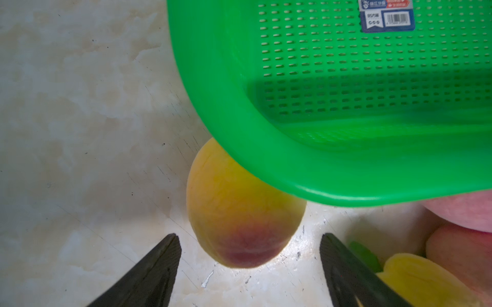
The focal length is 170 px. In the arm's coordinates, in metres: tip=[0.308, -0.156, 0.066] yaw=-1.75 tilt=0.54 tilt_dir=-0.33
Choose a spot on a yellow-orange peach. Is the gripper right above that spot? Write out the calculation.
Yellow-orange peach: pixel (239, 212)
Spot straight below the gripper: (247, 245)
Gap right in the image: about -0.006 m
Gap up in the image: about 0.021 m
Image right, in the arm's axes = (cos(yaw), sin(yaw)) = (cos(-1.75), sin(-1.75)) = (-0.178, -0.984)
Image up, in the arm's axes = (-sin(yaw), cos(yaw)) = (0.984, -0.178)
Move = gap right * image right + gap up * image up = -0.006 * (-0.178, -0.984) + 0.021 * (0.984, -0.178) = (0.022, 0.002) m
New position = tip + move = (0.308, -0.156) + (0.022, 0.002) = (0.330, -0.154) m
Distance to move = sqrt(0.022^2 + 0.002^2) = 0.022 m
Lined up (within 0.02 m)? 0.022 >= 0.02, so no
